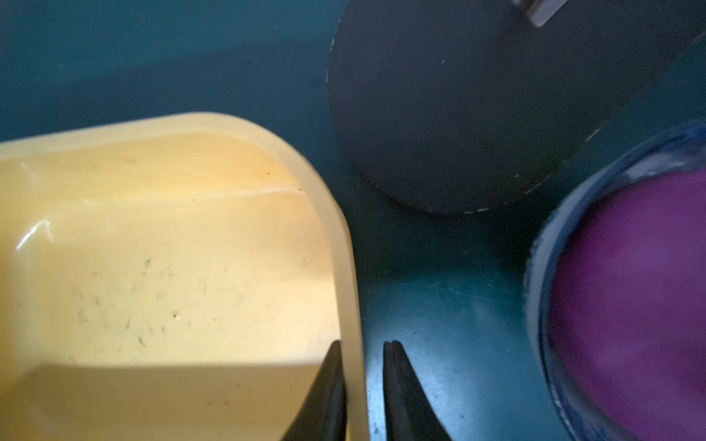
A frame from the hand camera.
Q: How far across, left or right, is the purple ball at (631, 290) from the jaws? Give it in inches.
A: 3 to the right
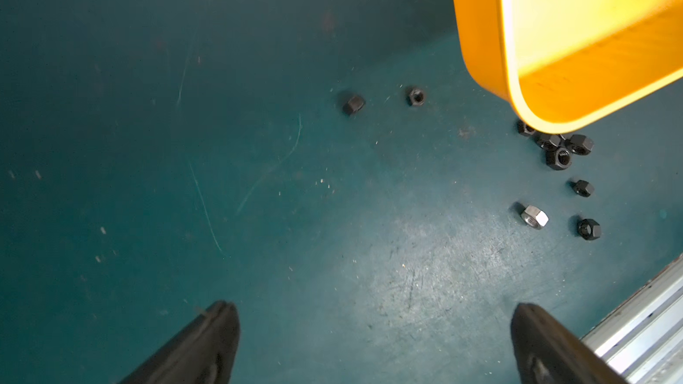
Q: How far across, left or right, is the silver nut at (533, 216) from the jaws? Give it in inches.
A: 7 to the right
